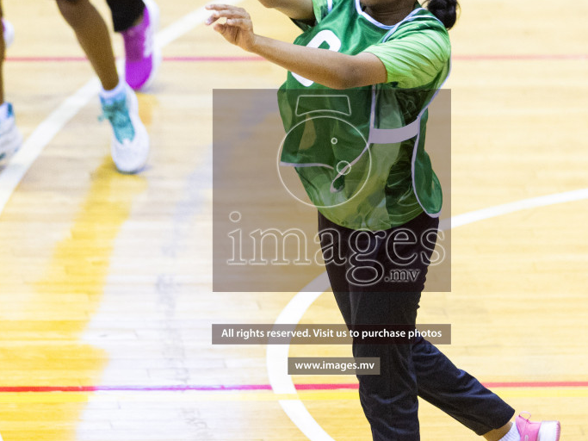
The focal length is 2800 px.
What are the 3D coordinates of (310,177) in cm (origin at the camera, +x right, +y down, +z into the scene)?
(4, -11, 691)

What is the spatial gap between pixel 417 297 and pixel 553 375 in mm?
2638

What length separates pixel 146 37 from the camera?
13.0 metres

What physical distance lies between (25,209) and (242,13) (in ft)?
18.0

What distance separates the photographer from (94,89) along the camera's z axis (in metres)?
13.2

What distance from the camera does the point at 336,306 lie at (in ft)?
34.3

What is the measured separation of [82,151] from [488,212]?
1931 mm

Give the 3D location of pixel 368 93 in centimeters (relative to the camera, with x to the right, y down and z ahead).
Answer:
(18, -31, 678)

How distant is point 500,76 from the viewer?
13381mm

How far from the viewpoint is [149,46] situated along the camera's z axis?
13060mm

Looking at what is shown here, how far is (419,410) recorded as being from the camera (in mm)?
9539

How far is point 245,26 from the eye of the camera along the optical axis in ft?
19.7

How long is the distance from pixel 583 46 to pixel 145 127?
8.19ft

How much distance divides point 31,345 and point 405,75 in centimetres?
371

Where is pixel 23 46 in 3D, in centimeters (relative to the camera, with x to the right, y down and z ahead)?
(-133, -85, 1375)

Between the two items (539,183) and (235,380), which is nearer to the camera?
(235,380)

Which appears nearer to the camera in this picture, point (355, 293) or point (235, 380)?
point (355, 293)

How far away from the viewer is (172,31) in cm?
1411

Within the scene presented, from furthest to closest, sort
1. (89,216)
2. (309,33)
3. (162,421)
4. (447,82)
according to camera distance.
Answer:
(447,82) → (89,216) → (162,421) → (309,33)

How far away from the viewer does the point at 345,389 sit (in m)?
9.57

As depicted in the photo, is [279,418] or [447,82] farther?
[447,82]

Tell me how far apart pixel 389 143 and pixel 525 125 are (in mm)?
5845

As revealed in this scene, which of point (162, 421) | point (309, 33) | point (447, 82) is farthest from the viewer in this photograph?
point (447, 82)
